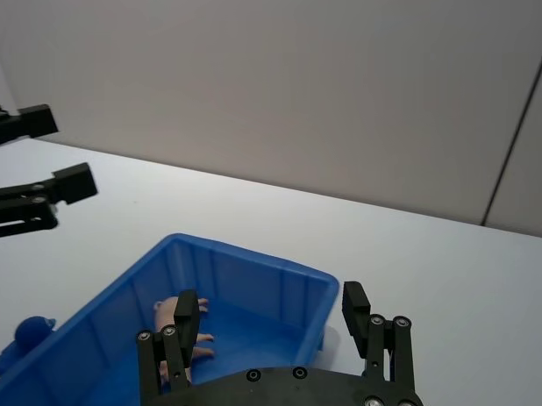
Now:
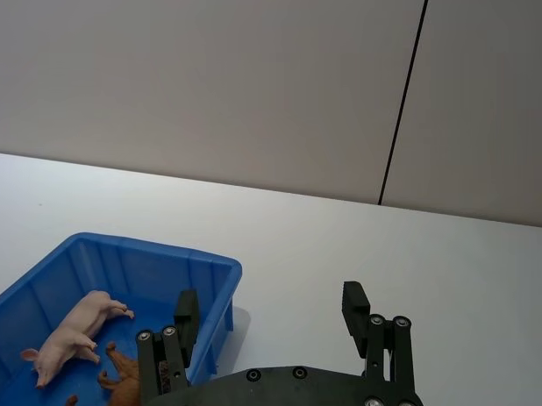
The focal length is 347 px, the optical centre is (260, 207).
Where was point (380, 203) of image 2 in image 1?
[483, 223]
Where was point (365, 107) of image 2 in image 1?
[476, 118]
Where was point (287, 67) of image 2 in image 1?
[388, 74]
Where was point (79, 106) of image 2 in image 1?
[174, 111]
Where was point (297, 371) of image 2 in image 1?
on the gripper
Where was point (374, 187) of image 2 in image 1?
[480, 207]
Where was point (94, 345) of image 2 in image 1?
hidden
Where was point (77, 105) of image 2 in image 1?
[172, 110]
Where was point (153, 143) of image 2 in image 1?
[240, 148]
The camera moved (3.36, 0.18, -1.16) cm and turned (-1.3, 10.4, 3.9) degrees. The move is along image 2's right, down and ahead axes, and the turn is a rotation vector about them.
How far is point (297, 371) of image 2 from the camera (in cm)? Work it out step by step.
In image 1: it moves with the camera, so can't triangulate
Estimated depth: about 11.5 cm
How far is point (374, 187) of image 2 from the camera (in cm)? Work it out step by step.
In image 1: (480, 207)
Lens distortion: small
Corrected for the turn = (480, 207) rotated by (1.3, -10.4, -3.9) degrees = (399, 188)
Shift in x = 399 - 374 = 25 px
Pixels from centre = 399 - 260 = 139 px
Depth = (focal length * move right - pixels from centre * move ahead) / shift = (347 * 3.36 - 139 * (-1.16)) / 25 = (1165.92 - (-161.24)) / 25 = 1327.16 / 25 = 53.1 cm
